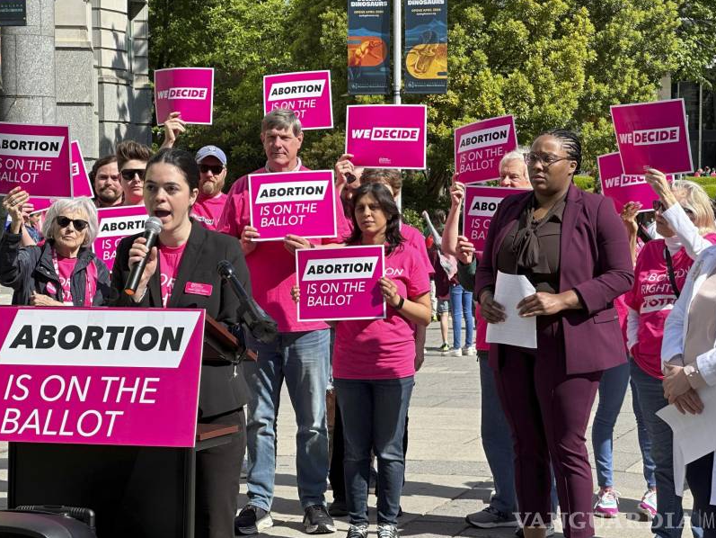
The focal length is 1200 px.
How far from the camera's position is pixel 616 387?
715 cm

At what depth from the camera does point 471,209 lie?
7334 millimetres

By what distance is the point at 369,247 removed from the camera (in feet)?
21.0

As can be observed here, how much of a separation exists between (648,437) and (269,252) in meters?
2.45

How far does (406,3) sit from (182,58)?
54.7 ft

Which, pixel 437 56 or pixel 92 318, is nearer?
pixel 92 318

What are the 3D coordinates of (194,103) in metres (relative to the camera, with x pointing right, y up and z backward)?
(-1.42, 1.43, -10.40)

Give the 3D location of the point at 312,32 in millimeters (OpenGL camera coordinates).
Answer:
(-1385, 7129, -36134)

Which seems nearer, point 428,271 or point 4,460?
point 428,271

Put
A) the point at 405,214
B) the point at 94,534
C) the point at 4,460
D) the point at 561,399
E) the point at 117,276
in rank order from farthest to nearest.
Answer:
1. the point at 405,214
2. the point at 4,460
3. the point at 561,399
4. the point at 117,276
5. the point at 94,534

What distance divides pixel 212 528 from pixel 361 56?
19.3m

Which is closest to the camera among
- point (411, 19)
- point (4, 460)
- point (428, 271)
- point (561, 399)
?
point (561, 399)

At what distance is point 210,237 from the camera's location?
4615 millimetres

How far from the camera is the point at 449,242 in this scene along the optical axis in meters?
6.92

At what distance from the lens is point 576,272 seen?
5.52m

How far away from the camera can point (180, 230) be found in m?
4.61

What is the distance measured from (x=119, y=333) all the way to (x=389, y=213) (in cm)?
285

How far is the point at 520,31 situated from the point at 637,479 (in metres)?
26.8

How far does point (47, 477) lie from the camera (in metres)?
4.12

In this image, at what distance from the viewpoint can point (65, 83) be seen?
63.1 ft

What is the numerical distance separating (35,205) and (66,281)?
1.93m

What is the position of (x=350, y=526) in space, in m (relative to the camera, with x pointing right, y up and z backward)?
(-0.04, -1.38, -6.39)

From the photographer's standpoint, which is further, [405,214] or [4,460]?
[405,214]
